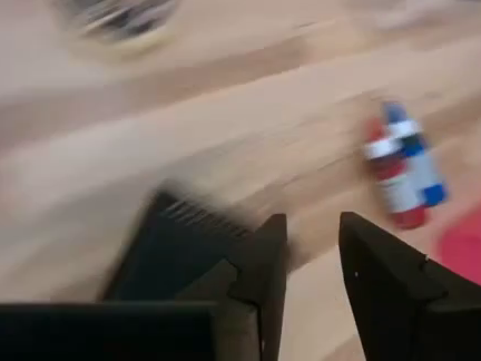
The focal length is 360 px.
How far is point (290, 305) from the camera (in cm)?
32.3
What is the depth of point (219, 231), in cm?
26.3
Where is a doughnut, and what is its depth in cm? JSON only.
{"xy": [116, 0], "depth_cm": 28.5}
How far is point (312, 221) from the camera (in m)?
0.344
